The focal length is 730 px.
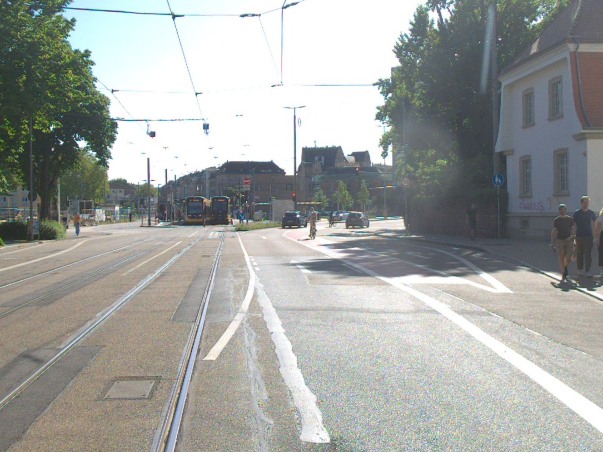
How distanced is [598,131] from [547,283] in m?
15.3

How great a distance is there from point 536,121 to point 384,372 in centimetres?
2986

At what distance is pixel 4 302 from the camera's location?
1300cm

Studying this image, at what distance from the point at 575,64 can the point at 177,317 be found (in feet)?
78.6

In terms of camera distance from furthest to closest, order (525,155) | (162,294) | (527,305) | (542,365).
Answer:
(525,155) > (162,294) > (527,305) > (542,365)

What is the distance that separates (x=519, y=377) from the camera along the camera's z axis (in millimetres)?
7176

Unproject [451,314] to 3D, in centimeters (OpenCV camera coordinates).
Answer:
(233, 131, 1146)

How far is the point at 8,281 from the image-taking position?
56.6 feet

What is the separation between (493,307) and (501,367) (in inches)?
189

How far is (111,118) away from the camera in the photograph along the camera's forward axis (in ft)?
157

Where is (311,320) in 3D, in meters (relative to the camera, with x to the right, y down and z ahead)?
(0.14, 1.28, 10.39)

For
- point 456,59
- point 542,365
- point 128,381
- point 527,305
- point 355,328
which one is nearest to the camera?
point 128,381

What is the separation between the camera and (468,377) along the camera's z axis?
7037 mm

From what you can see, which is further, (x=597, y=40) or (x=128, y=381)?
(x=597, y=40)

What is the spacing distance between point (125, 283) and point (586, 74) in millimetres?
22056

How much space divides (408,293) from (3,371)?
8600 millimetres

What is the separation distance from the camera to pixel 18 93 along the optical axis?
3379cm

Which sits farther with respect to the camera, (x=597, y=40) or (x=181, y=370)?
(x=597, y=40)

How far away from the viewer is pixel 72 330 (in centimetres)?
969

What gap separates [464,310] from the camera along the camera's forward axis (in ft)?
38.6

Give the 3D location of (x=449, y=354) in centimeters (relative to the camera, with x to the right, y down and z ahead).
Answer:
(167, 139, 834)

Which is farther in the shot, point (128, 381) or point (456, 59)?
point (456, 59)

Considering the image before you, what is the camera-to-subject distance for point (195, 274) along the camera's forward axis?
60.3 ft
